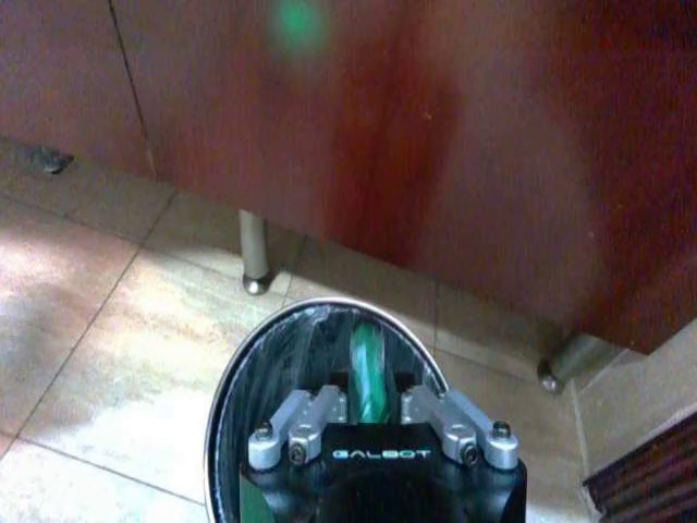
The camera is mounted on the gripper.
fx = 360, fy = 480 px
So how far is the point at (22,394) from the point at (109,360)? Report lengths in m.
It comes to 0.106 meters.
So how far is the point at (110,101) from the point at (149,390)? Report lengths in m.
It comes to 0.306 meters.
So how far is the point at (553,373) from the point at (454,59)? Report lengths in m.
It comes to 0.499 meters.
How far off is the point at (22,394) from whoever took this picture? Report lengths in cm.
Depth: 50.2 centimeters.
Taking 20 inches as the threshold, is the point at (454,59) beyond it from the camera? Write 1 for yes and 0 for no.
0
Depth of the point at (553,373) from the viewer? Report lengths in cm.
It's roughly 64.0 centimeters from the lens.
